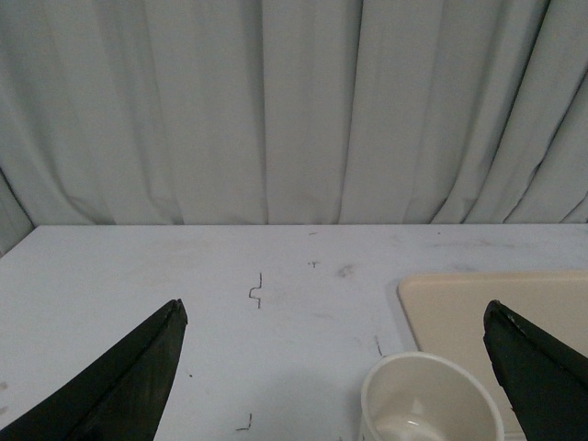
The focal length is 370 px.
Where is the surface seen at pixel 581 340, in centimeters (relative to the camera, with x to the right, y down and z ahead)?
(32.9, 13.1, 41.6)

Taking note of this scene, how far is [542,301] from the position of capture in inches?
18.44

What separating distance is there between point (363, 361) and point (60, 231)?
53.6 centimetres

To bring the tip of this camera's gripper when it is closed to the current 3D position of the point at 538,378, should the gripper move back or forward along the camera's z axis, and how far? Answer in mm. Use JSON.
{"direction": "back", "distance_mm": 22}

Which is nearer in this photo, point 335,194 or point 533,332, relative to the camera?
point 533,332

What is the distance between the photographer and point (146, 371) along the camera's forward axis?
0.079m

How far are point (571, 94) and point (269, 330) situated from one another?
19.75 inches

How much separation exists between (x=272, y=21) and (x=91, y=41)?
220 mm

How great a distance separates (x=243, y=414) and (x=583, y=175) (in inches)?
23.77

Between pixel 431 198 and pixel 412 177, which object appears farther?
pixel 431 198

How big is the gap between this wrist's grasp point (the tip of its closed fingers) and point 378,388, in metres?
0.230

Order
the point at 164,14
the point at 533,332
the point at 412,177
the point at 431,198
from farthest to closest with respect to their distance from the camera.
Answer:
the point at 431,198 > the point at 412,177 > the point at 164,14 > the point at 533,332

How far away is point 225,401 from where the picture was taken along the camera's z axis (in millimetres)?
352

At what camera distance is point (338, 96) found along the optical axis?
48.4cm

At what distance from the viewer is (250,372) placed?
0.379m

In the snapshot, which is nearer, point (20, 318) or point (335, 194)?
point (20, 318)

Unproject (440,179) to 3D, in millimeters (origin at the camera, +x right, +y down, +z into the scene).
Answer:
(231, -73, 576)

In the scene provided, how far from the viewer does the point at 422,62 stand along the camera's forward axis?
1.505ft

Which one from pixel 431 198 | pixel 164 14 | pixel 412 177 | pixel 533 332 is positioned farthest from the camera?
pixel 431 198

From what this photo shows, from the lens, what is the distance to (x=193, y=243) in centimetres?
58.2

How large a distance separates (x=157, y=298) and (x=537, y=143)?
57.0 cm

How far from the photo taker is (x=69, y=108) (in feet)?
1.630

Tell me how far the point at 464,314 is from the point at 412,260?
4.62 inches

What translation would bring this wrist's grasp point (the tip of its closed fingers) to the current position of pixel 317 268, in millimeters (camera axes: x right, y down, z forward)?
(25, 40, 425)

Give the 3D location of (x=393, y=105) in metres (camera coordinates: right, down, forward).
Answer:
(0.134, -0.161, 0.489)

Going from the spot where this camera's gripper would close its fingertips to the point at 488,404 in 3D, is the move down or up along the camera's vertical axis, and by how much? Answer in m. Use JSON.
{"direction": "down", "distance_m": 0.106}

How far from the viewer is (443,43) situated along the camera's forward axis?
0.457 metres
